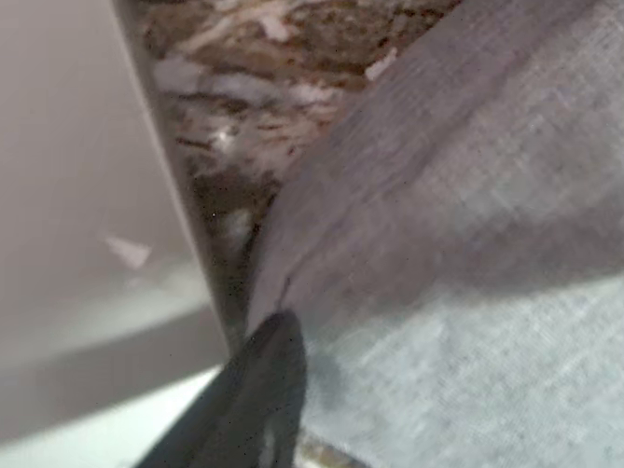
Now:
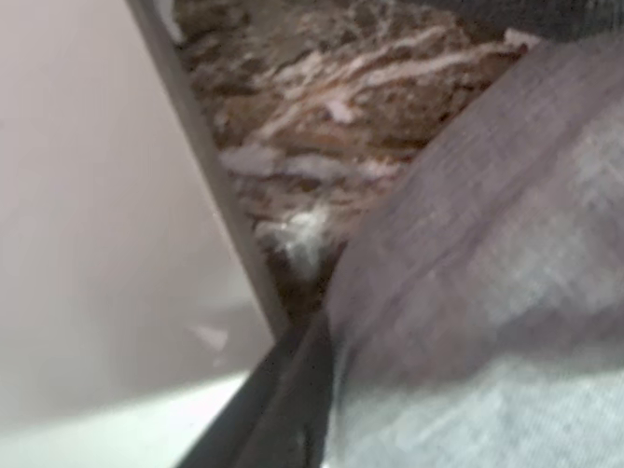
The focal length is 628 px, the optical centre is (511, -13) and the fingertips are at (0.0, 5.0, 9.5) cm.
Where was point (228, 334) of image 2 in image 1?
[148, 251]
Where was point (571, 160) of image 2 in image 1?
[519, 86]
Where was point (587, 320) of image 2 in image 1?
[529, 243]
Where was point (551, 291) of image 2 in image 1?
[497, 215]
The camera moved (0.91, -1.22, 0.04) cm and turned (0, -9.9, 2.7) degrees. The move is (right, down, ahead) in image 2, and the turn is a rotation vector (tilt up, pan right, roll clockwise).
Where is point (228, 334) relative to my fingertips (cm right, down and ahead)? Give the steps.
In image 1: (148, 251)
Lens distortion: small
Corrected for the turn = (148, 251) rotated by (0, 9.9, -2.7) degrees = (292, 244)
Parallax in y = 244 − 334 = -90 px
Pixels from centre = 244 − (-13) = 257 px
Depth = (focal length × move down − pixels from centre × move ahead) ÷ parallax = (628 × (-1.22) − 257 × 0.04) ÷ (-90) = (-766.16 − 10.28) ÷ (-90) = -776.44 ÷ (-90) = 8.6 cm
Right of the camera ≈ -3.9 cm
Down from the camera ≈ 4.5 cm
Offset = (right, down, depth) − fingertips = (-3.9, 4.5, 8.6) − (0.0, 5.0, 9.5) = (-3.9, -0.5, -0.9) cm
Is that point where the fingertips would close? maybe
